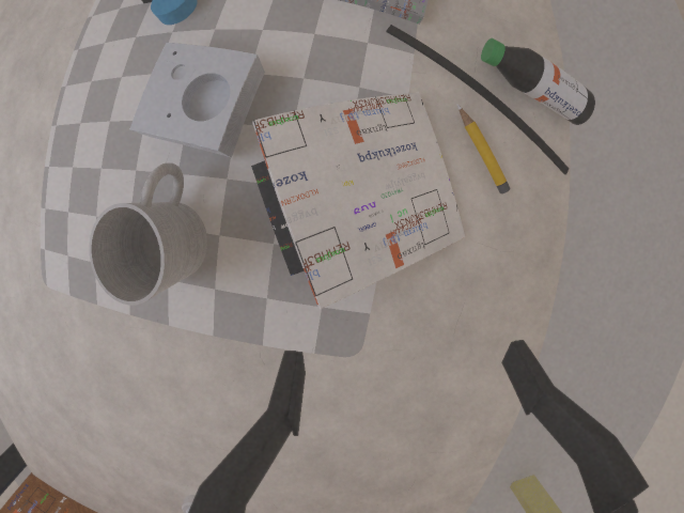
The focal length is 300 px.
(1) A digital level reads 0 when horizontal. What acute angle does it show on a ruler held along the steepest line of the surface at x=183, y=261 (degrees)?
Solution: 90°
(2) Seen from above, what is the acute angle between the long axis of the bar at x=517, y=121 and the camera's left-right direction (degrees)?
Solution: 31°
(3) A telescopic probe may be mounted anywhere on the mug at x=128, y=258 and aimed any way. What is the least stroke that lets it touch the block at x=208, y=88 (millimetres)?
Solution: 21 millimetres
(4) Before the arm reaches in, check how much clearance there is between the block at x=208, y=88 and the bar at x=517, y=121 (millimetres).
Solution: 133 millimetres
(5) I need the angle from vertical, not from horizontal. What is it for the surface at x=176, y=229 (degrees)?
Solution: 0°
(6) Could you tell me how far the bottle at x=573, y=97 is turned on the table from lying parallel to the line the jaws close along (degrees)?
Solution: 14°
